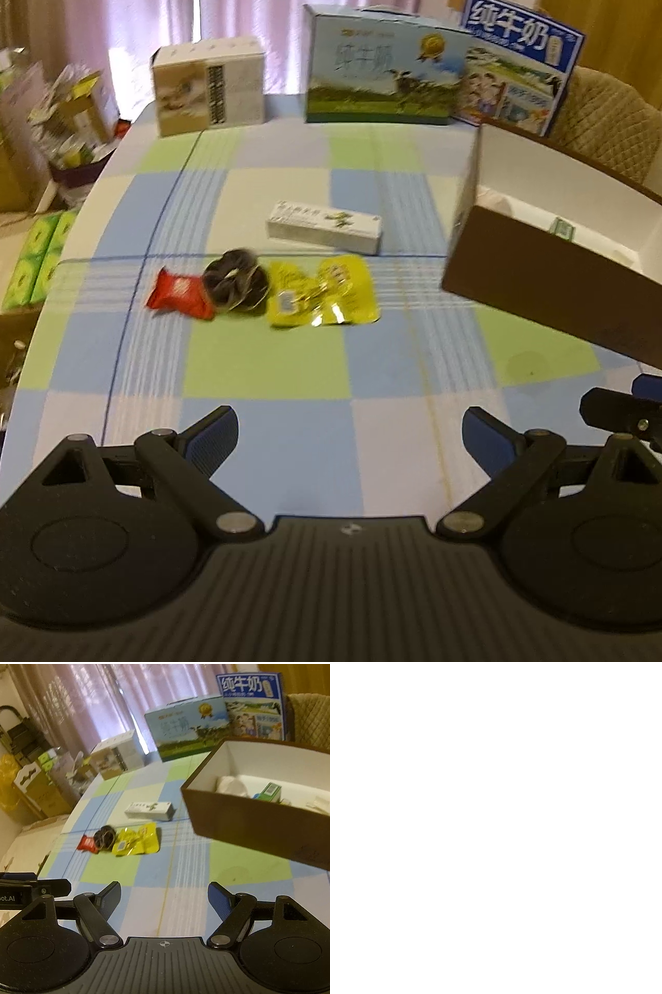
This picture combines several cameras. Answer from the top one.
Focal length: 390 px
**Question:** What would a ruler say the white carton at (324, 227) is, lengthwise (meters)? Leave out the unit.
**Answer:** 0.128

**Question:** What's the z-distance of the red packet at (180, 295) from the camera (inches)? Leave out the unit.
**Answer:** 13.8

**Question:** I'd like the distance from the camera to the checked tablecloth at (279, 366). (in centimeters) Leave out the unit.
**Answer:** 34.3

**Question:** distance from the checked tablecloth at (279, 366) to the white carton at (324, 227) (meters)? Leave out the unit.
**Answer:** 0.167

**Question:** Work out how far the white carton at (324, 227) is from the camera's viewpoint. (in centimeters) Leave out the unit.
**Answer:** 42.1

